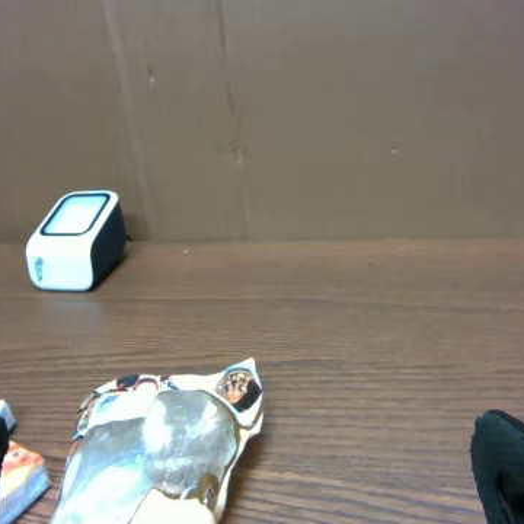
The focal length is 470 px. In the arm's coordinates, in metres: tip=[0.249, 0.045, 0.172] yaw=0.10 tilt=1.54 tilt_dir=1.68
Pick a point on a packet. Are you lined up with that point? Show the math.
Packet: at (166, 424)
Where the gripper would land if lowered straight down: below the image
Error right in the image ≈ -0.069 m
Error up in the image ≈ 0.155 m
Image right, in the arm's axes = (cos(yaw), sin(yaw)) = (cos(0.10), sin(0.10)) = (0.995, 0.100)
Image up, in the arm's axes = (-sin(yaw), cos(yaw)) = (-0.100, 0.995)
Move = error right · image right + error up · image up = -0.069 · (0.995, 0.100) + 0.155 · (-0.100, 0.995) = (-0.084, 0.147) m
New position = tip + move = (0.249, 0.045) + (-0.084, 0.147) = (0.165, 0.192) m
Distance to move = √((-0.084)² + 0.147²) = 0.169 m
Lined up (within 0.02 m)? 0.169 ≥ 0.02, so no
